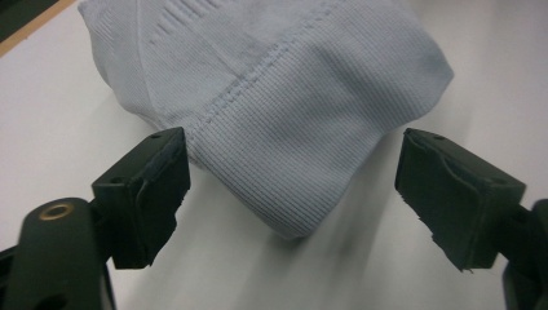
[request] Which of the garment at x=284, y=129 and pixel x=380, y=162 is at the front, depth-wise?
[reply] garment at x=284, y=129
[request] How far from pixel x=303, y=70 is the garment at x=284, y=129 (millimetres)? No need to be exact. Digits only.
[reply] 23
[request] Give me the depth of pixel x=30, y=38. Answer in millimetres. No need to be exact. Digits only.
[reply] 301
